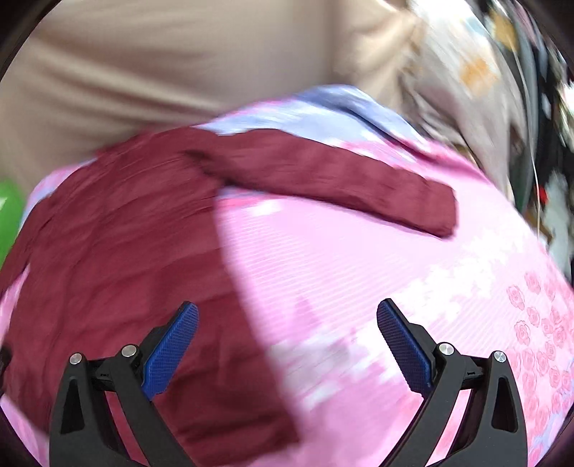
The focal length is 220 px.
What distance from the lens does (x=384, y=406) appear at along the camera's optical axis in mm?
127

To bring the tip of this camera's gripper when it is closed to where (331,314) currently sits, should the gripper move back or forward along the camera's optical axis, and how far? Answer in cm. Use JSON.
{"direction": "forward", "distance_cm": 6.3}

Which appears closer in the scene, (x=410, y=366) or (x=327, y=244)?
(x=410, y=366)

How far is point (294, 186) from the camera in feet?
1.078

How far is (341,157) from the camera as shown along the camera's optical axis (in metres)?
0.370

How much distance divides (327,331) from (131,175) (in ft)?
1.599

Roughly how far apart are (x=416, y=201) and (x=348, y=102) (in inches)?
11.44

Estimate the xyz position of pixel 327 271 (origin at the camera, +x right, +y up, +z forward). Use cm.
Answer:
(3.9, -2.9, 22.6)

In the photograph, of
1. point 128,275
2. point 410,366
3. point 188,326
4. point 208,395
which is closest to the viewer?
point 410,366

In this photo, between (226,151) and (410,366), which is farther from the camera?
(226,151)

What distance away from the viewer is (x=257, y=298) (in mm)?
215

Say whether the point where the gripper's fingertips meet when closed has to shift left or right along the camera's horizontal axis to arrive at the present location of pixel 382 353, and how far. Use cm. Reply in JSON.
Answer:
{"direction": "right", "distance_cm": 7.9}

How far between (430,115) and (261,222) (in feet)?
1.573

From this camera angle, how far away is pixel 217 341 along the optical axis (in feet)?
0.582

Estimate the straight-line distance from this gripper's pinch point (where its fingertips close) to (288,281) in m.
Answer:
0.094

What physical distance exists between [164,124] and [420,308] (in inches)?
27.10

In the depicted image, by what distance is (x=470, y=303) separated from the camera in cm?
18.2

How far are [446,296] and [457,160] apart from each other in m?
0.355

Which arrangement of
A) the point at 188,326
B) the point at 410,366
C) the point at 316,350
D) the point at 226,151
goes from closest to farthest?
the point at 410,366 → the point at 188,326 → the point at 316,350 → the point at 226,151

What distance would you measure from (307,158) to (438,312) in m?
0.313

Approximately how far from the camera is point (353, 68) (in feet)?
1.385

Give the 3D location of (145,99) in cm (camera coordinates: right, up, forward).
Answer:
(-37.0, 36.9, 39.5)

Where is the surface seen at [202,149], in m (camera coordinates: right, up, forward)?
(-0.167, 0.178, 0.377)

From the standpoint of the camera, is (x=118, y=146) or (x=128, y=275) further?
(x=118, y=146)

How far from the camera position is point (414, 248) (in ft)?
0.802

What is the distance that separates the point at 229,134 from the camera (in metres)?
0.460

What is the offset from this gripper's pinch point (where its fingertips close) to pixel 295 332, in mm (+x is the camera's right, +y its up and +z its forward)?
(4, -42, 56)
